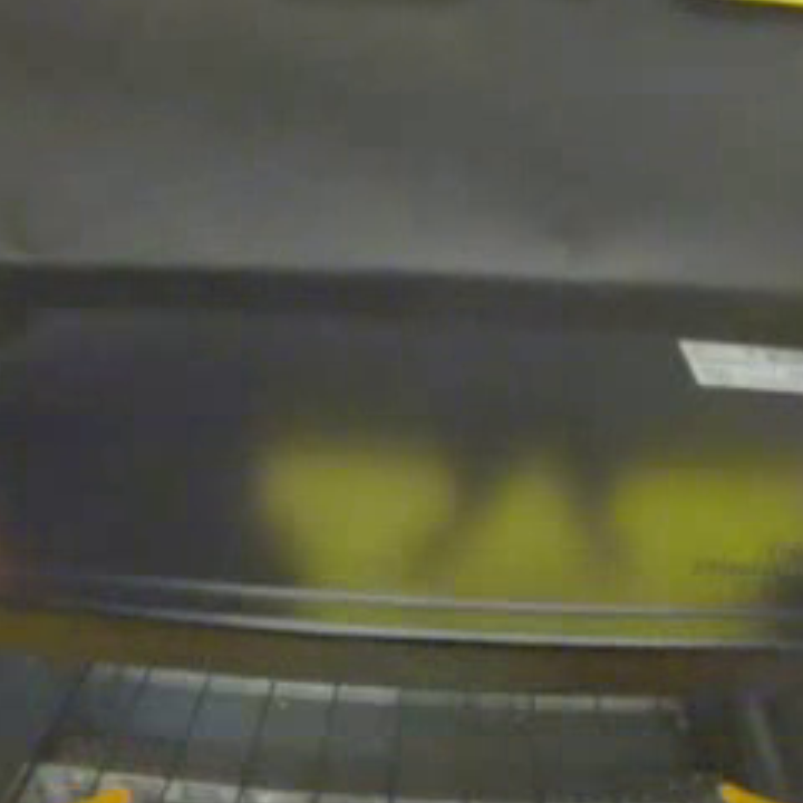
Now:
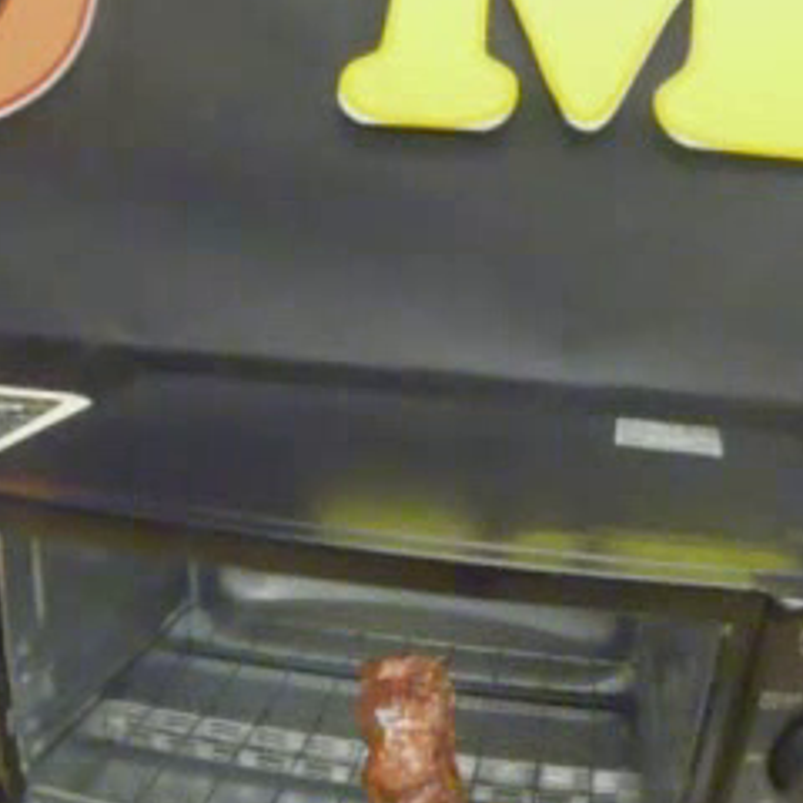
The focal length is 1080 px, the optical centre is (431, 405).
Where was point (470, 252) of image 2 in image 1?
[438, 124]
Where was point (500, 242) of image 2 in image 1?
[475, 111]
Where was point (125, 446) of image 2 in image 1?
[22, 443]
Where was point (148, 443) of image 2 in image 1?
[56, 433]
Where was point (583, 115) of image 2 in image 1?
out of view
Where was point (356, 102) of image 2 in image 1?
out of view
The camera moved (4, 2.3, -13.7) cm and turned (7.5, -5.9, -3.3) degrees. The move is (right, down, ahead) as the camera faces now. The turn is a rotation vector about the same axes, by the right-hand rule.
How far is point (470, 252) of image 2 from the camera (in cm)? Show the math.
Match in image 1: (438, 124)
Lens distortion: too large to triangulate
Depth by eye ≈ 66.8 cm
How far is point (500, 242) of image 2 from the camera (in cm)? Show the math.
Match in image 1: (475, 111)
Lens distortion: too large to triangulate
Depth by eye ≈ 66.5 cm
